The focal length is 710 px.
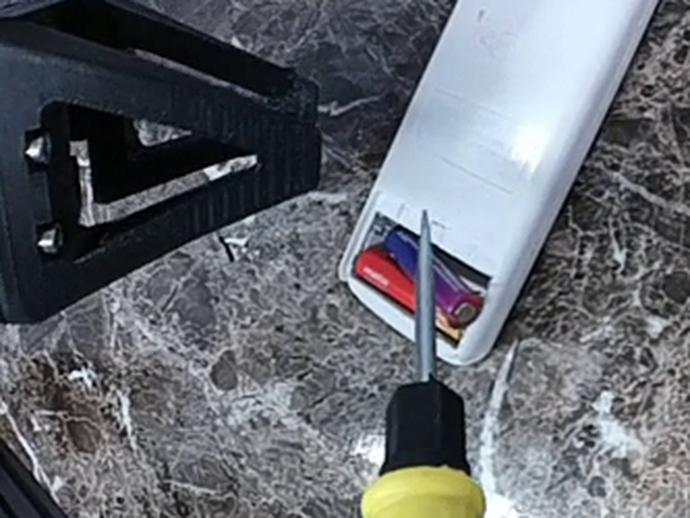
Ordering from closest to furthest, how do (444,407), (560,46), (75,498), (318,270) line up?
(444,407), (560,46), (318,270), (75,498)

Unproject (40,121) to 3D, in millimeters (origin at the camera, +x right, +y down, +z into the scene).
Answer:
(-65, -30, 141)

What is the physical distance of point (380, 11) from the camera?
0.790 feet

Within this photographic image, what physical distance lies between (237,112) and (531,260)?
0.087m

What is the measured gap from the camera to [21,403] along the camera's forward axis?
40.7 centimetres

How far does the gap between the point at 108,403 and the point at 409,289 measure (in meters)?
0.196

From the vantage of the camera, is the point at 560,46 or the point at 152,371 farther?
the point at 152,371

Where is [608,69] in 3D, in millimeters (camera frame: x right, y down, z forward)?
(66, -50, 168)

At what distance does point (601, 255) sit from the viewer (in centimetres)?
18.0

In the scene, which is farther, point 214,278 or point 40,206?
point 214,278

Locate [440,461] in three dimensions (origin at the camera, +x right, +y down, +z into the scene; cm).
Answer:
(1.4, 3.0, 10.1)

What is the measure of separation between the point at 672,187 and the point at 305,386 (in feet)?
0.458

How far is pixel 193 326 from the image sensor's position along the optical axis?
291mm

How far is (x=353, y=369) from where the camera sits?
0.232 metres

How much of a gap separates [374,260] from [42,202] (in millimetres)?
100

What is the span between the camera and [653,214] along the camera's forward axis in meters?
0.171

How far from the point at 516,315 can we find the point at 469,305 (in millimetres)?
17

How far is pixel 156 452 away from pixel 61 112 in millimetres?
195

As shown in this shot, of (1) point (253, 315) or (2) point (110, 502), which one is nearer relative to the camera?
(1) point (253, 315)

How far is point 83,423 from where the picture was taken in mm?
350

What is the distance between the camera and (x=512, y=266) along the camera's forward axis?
18.2cm

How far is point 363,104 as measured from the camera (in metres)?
0.241

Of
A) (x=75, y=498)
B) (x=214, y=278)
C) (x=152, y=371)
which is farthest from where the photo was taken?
(x=75, y=498)
